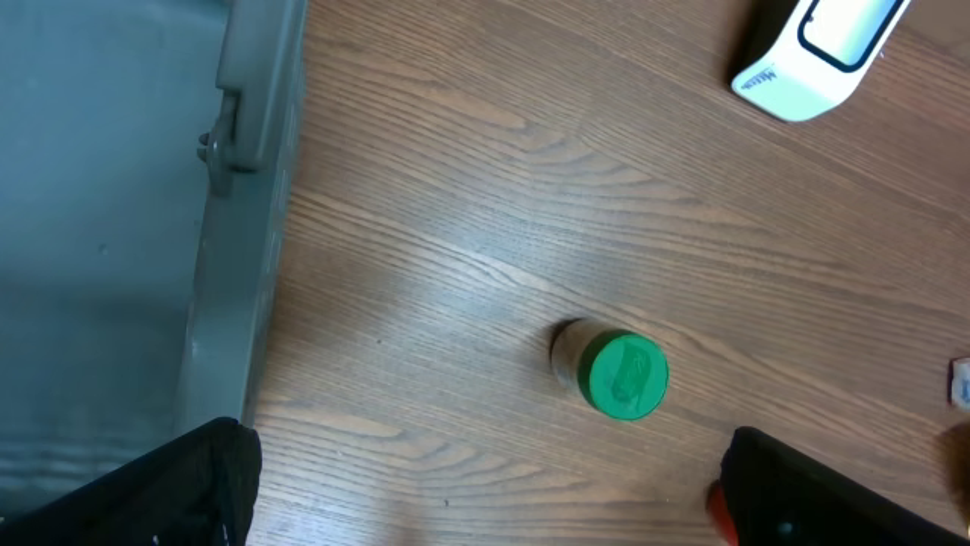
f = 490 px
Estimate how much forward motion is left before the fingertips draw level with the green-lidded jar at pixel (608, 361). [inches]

Roughly 8.9 inches.

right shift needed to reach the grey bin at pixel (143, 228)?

no

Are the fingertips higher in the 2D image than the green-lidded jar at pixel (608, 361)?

No.

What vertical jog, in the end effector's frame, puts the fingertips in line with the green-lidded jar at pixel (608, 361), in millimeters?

Shift 144 millimeters down.

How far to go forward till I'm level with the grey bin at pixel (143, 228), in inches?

Close to 10.5 inches.

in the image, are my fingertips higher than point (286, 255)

No.

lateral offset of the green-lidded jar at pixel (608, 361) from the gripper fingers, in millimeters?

About 89 millimeters to the right, I think.

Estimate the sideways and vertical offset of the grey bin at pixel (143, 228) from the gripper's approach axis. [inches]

It's 10.0 inches to the left and 2.2 inches down.

